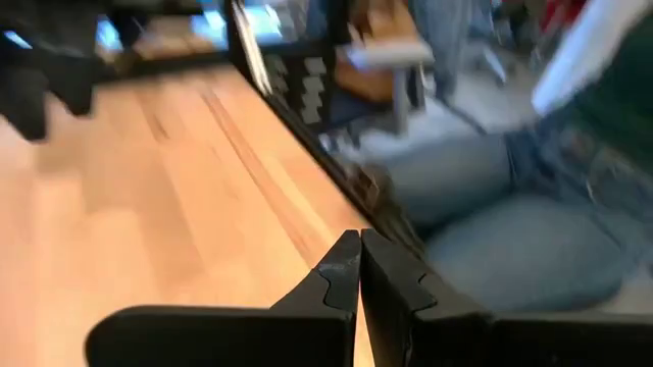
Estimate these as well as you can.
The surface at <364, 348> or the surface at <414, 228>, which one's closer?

the surface at <364, 348>

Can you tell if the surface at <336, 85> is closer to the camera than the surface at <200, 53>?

no

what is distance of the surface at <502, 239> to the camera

42.2cm

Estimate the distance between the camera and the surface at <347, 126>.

102.0cm

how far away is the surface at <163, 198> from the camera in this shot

39.5cm

